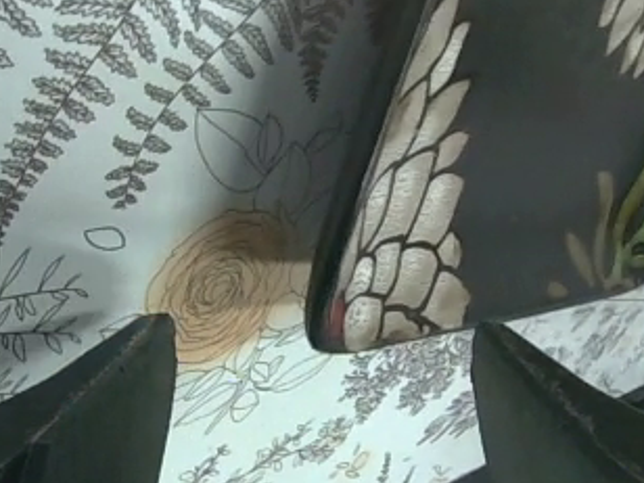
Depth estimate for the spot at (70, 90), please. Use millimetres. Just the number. 125
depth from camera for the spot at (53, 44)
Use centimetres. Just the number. 12.0
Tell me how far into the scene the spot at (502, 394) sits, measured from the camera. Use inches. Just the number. 4.8
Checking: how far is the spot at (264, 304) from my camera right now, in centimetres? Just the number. 18.8
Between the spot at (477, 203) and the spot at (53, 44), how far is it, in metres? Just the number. 0.121
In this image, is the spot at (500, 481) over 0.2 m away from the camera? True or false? False
